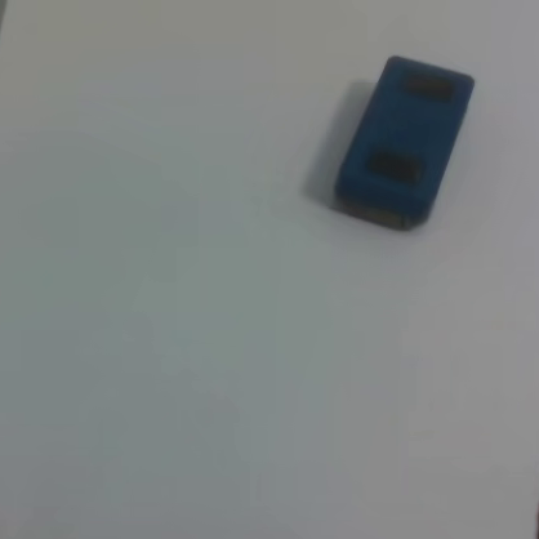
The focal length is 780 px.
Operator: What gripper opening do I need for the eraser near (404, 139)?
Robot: Approx. 5 cm
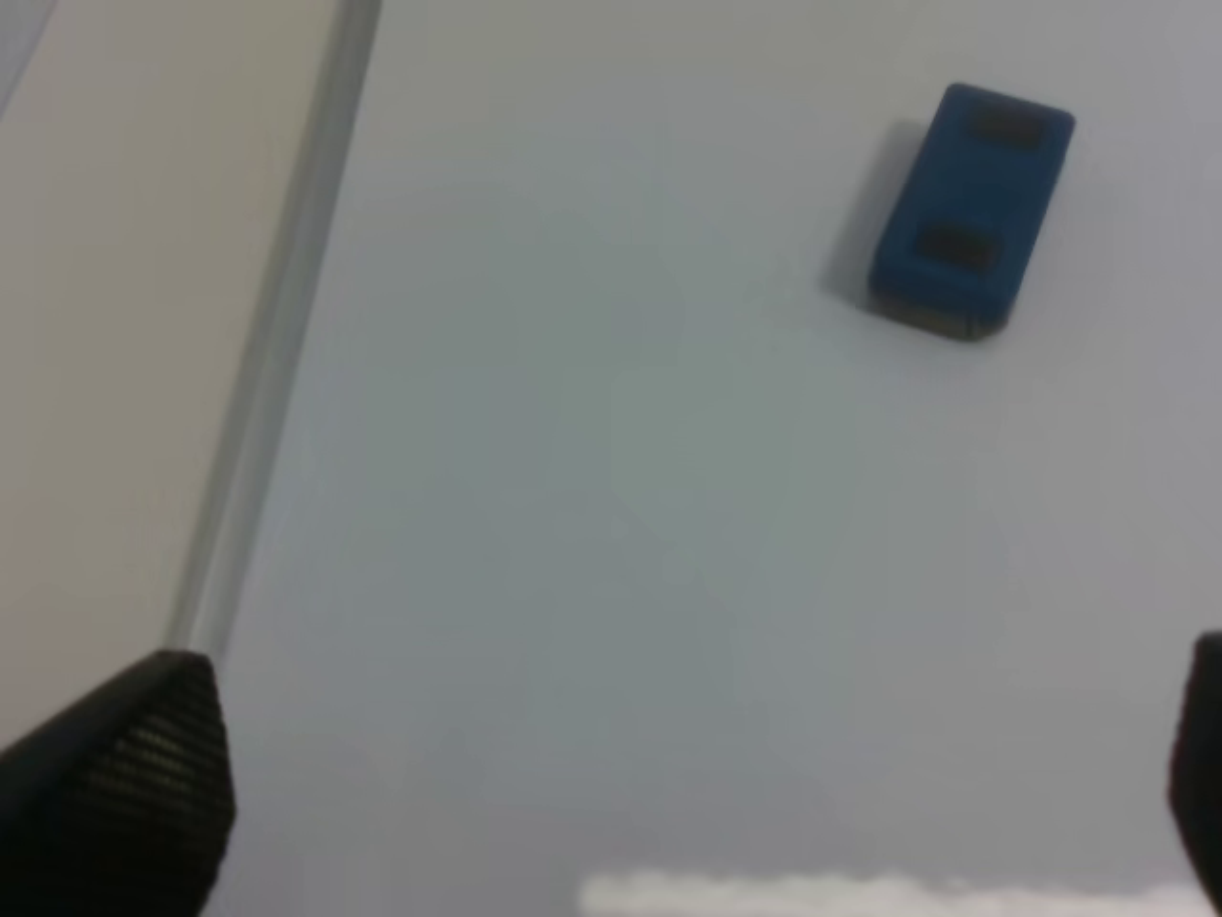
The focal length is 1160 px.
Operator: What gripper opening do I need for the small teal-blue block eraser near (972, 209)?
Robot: Approx. 5 cm
